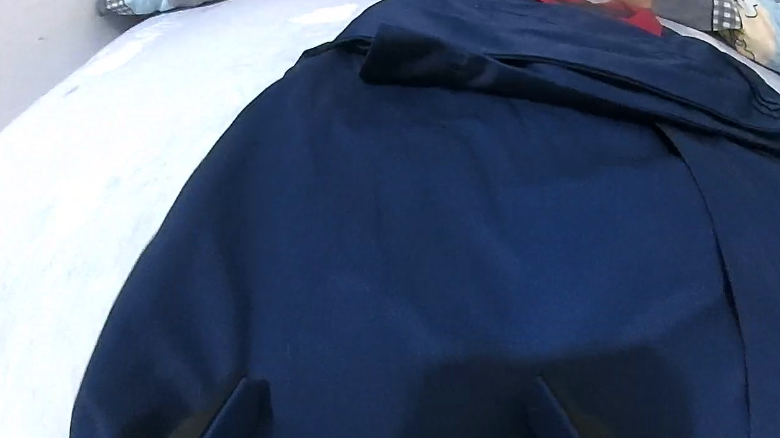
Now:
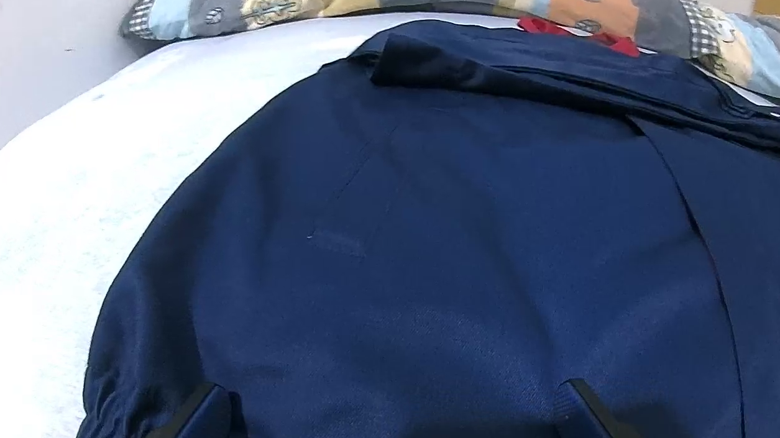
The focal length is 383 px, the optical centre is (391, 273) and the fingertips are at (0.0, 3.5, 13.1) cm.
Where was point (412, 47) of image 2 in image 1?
[407, 40]
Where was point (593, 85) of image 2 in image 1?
[615, 80]
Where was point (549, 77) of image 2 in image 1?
[565, 70]
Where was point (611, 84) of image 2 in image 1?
[635, 80]
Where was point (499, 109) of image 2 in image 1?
[510, 118]
